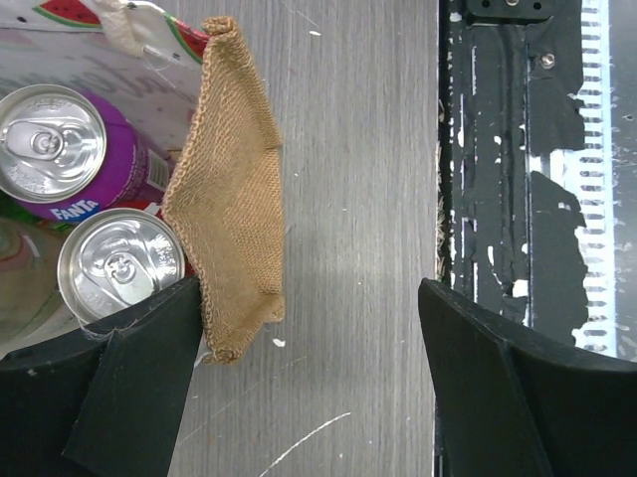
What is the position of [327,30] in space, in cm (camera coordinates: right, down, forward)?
(0.8, -16.1, 29.7)

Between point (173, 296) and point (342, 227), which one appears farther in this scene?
point (342, 227)

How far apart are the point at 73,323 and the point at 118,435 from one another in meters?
0.177

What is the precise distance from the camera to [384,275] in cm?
28.8

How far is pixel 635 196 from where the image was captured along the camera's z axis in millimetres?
297

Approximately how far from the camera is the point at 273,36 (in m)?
0.295

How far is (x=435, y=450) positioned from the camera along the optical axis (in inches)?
11.13

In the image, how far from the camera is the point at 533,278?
290 mm

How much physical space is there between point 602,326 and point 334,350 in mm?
203

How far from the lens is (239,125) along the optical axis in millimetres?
181

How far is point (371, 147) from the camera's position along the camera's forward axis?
0.962 feet

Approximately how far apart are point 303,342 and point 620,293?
0.243m

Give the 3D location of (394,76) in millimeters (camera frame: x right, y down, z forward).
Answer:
(59, -126, 298)

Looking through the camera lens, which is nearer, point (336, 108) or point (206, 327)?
point (206, 327)

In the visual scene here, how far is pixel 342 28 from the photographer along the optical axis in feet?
0.977

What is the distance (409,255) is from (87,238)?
20.9 centimetres

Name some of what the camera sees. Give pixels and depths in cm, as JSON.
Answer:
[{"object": "purple Fanta can", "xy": [60, 149], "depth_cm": 16.9}]

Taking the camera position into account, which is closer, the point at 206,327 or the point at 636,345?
the point at 206,327
